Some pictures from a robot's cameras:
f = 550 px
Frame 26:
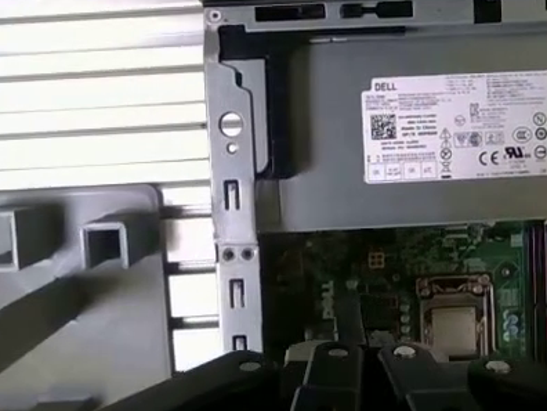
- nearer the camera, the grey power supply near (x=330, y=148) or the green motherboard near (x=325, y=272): grey power supply
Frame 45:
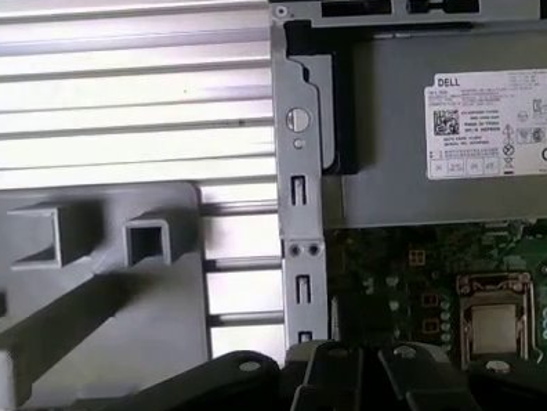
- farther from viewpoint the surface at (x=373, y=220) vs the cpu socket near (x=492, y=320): cpu socket near (x=492, y=320)
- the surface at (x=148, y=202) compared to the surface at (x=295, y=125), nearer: surface at (x=295, y=125)
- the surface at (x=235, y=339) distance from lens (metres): 0.396
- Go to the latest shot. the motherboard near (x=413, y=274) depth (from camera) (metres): 0.366
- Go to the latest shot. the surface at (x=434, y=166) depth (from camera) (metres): 0.218
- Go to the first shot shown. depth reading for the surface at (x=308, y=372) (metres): 0.113
